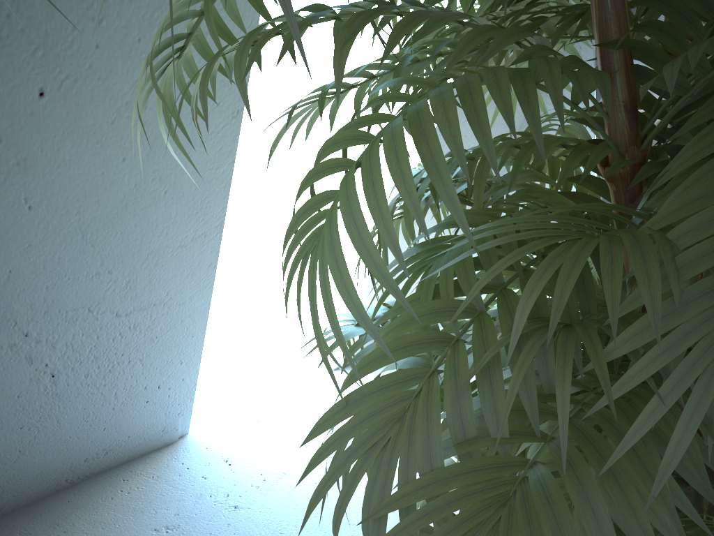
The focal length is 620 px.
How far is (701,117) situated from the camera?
1.34 feet

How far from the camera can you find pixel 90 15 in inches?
39.9

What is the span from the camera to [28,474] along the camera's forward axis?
74.7 inches

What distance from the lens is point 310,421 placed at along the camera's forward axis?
7.63 ft

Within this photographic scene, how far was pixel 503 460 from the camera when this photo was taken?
0.35 metres

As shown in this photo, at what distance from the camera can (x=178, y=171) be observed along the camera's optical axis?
1.37 meters

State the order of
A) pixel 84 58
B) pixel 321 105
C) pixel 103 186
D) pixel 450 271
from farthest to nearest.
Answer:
1. pixel 103 186
2. pixel 84 58
3. pixel 321 105
4. pixel 450 271

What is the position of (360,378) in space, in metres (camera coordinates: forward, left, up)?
(0.37, 0.00, -0.07)

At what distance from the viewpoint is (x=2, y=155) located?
1099 mm

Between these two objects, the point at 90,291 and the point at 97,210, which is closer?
the point at 97,210

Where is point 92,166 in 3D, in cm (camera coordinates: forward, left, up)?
(123, 52, 20)

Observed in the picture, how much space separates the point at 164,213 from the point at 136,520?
103cm

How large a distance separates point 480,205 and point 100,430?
1.80 metres

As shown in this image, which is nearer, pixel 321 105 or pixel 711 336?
pixel 711 336

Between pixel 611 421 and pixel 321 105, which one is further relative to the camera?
pixel 321 105

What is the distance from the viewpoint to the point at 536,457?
35 centimetres

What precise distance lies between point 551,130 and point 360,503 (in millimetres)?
1408

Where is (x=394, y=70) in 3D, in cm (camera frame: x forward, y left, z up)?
(63, -4, 20)

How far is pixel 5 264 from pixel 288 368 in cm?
160

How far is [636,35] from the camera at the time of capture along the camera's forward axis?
518 mm

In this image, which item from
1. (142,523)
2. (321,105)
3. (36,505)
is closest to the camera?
(321,105)

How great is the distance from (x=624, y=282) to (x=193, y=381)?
183 cm

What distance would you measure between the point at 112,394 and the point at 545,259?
177 centimetres
